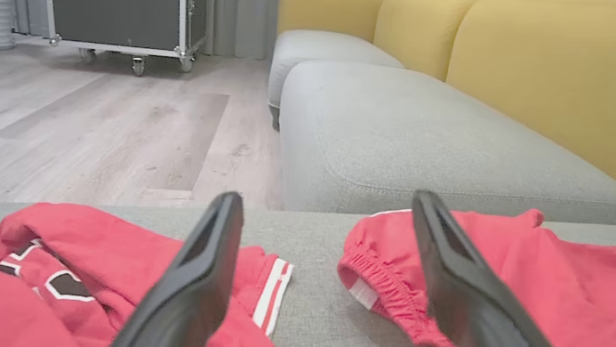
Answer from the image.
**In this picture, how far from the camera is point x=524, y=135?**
87.2 cm

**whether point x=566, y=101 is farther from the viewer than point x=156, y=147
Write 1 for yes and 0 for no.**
0

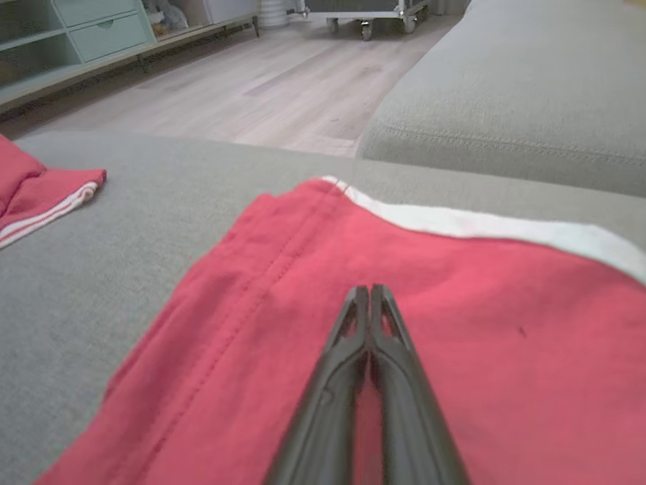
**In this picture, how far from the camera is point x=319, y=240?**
12.2 cm

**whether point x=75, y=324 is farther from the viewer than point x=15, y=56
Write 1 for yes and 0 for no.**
0

